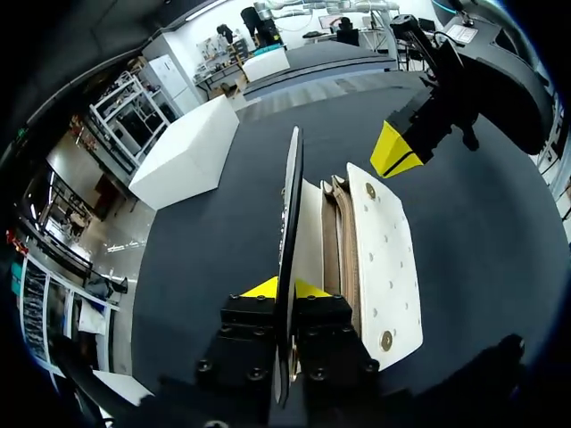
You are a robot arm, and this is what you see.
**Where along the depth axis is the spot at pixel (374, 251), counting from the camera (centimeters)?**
14.6cm.

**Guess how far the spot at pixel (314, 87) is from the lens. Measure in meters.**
0.689m.

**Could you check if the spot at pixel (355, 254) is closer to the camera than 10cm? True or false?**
False.

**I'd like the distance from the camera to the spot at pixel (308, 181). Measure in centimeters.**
39.5cm.

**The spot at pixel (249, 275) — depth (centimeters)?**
32.1cm.

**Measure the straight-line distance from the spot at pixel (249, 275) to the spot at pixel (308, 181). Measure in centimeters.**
22.3cm.

